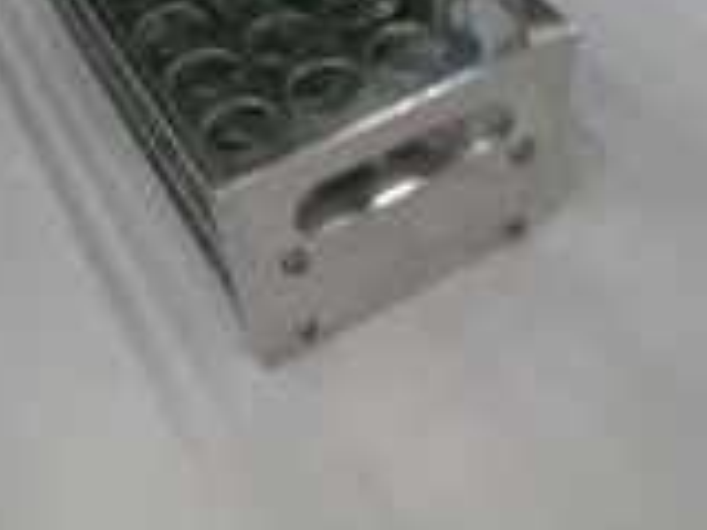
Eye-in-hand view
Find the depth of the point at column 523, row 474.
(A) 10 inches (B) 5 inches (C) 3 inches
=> (A)
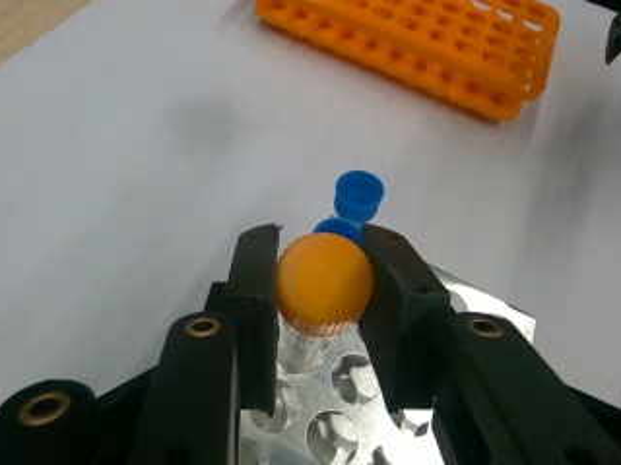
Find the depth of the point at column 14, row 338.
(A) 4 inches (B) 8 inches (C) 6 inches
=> (B)
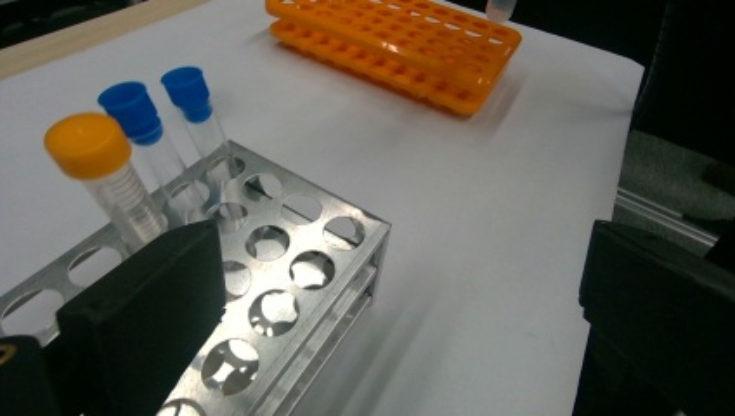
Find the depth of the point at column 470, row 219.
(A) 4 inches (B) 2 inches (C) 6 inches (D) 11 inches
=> (D)
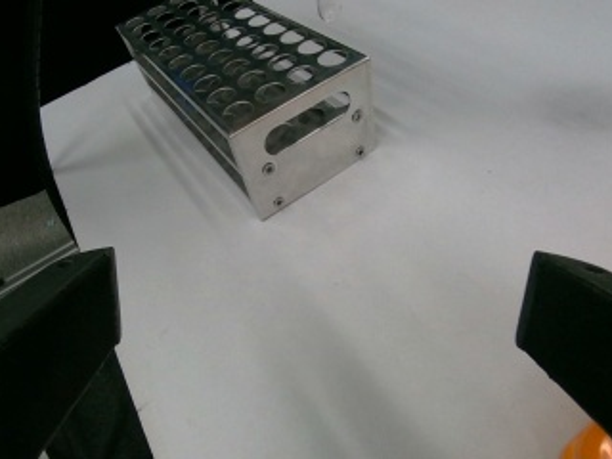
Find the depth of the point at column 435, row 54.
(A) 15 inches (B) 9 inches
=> (A)
